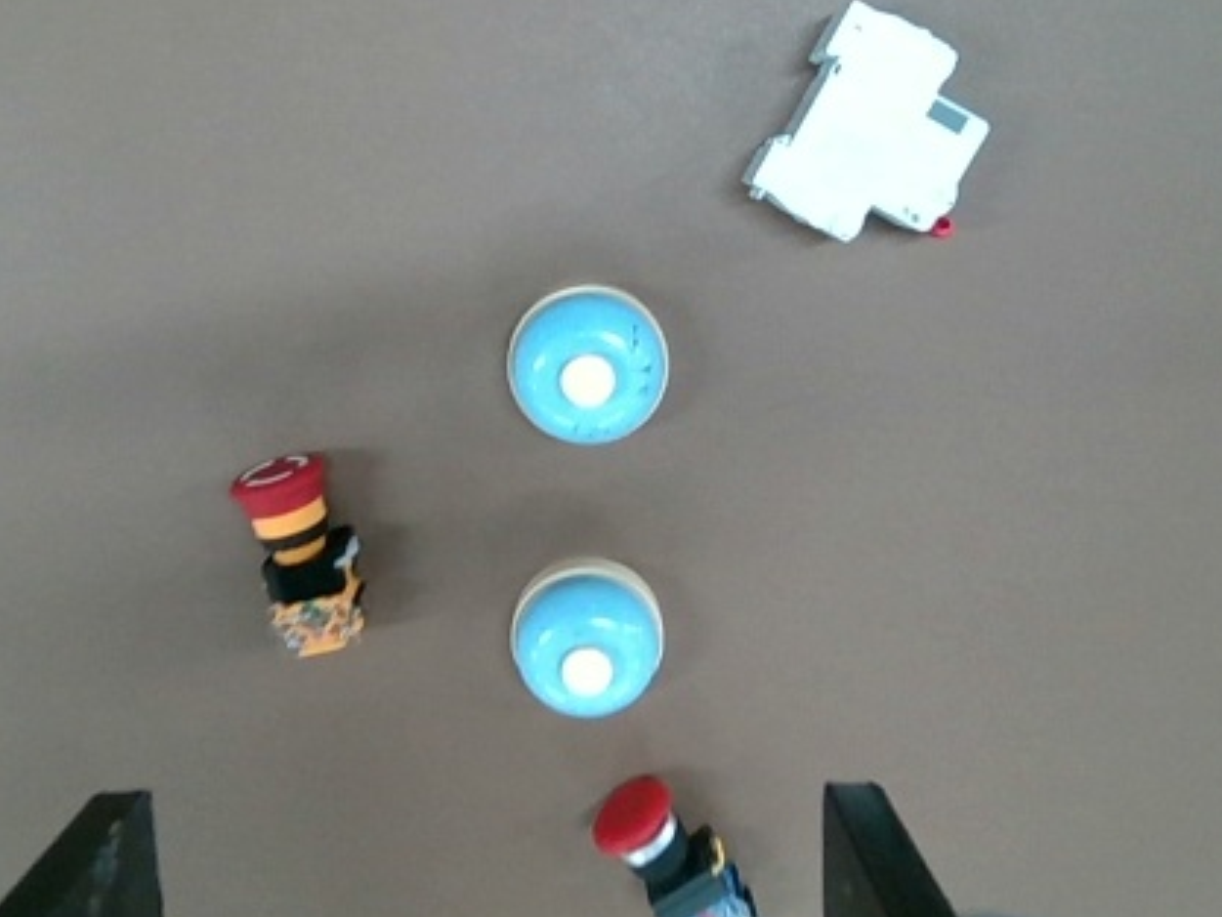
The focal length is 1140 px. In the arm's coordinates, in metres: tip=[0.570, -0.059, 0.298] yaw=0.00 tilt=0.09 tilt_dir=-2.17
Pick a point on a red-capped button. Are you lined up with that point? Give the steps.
Red-capped button: at (637, 807)
Where the gripper would land: (563, 415)
Offset right in the image ≈ 0.029 m
Offset up in the image ≈ -0.173 m
Image right, in the arm's axes = (cos(yaw), sin(yaw)) = (cos(0.00), sin(0.00)) = (1.000, 0.000)
Image up, in the arm's axes = (-sin(yaw), cos(yaw)) = (0.000, 1.000)
Move = offset right · image right + offset up · image up = 0.029 · (1.000, 0.000) + (-0.173) · (0.000, 1.000) = (0.029, -0.173) m
Target = tip + move = (0.570, -0.059) + (0.029, -0.173) = (0.599, -0.232) m
Distance to move = √(0.029² + (-0.173)²) = 0.175 m
Lined up (within 0.02 m)? 0.175 ≥ 0.02, so no
